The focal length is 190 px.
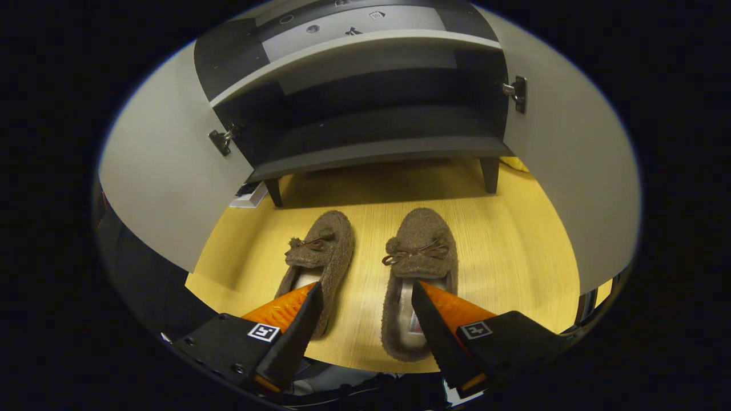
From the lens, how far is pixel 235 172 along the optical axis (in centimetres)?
24.9

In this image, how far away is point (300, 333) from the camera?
7.6 cm

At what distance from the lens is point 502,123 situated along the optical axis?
0.589 ft

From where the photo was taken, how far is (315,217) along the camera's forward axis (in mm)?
344

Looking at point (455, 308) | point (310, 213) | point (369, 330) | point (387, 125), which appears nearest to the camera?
point (455, 308)

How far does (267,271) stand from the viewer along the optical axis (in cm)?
27.8

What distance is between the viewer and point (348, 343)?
18.2 centimetres

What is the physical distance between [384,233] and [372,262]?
59 millimetres

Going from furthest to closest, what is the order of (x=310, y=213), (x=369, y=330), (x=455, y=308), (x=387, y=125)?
(x=310, y=213)
(x=387, y=125)
(x=369, y=330)
(x=455, y=308)

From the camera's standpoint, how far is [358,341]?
18.2cm

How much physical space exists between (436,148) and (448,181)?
0.456 ft

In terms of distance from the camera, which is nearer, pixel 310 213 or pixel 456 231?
pixel 456 231

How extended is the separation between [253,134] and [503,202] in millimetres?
511

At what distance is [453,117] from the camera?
0.898 ft

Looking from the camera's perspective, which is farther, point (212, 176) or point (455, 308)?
point (212, 176)

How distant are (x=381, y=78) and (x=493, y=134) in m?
0.267

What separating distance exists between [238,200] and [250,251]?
18.0 cm

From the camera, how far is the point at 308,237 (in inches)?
9.85

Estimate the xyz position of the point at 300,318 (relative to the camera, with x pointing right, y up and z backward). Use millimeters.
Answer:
(-39, -73, -85)

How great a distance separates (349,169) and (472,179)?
0.909 feet

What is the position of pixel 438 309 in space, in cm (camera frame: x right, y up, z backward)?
(4.7, -7.3, -9.4)

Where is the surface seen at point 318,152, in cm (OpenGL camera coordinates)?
(-7.7, 10.6, -27.7)

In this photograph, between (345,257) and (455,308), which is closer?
(455,308)
